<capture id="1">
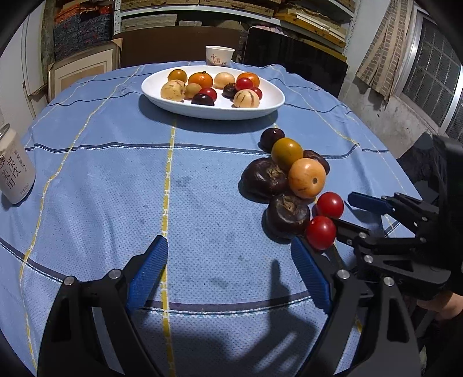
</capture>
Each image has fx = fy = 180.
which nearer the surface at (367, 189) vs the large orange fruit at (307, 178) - The large orange fruit at (307, 178)
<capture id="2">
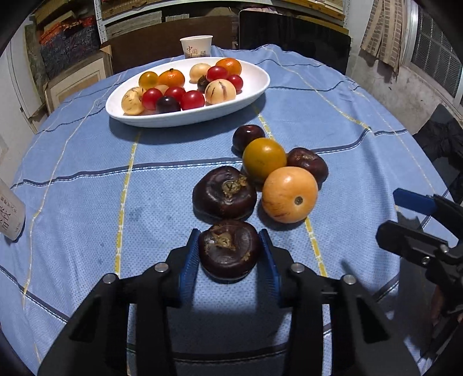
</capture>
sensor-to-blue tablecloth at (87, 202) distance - 142 mm
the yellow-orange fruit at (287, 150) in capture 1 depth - 180 mm
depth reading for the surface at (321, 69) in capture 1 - 1098 mm
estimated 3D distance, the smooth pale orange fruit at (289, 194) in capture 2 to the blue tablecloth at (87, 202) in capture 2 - 191 mm
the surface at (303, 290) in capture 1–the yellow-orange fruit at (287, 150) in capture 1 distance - 139 mm
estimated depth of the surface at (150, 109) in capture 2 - 199 mm
